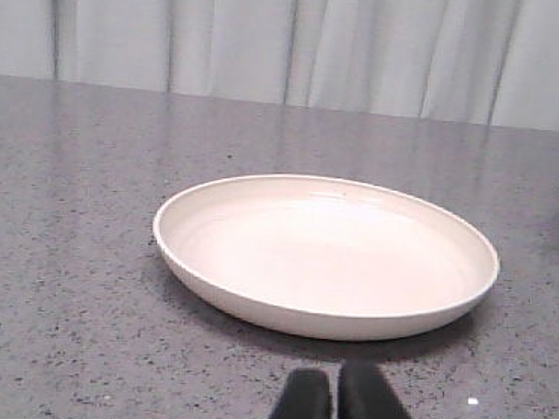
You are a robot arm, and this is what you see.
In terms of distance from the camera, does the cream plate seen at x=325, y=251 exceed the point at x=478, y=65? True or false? False.
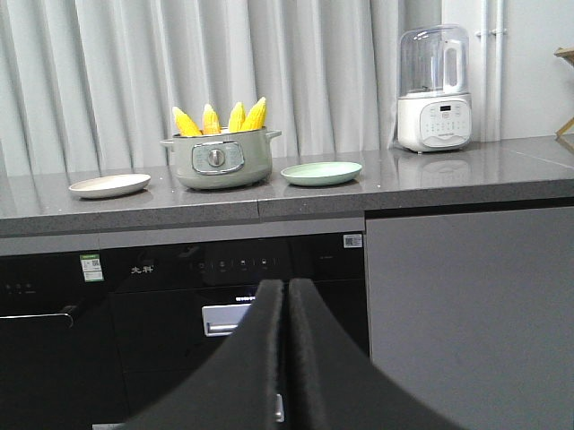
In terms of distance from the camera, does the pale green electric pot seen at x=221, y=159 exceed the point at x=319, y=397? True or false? True.
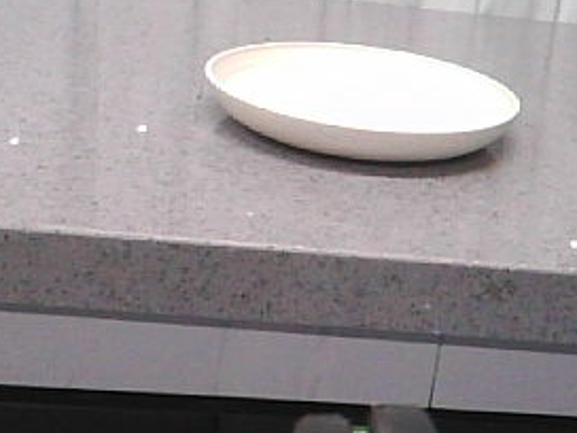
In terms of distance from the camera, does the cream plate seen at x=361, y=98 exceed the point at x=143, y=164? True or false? True.
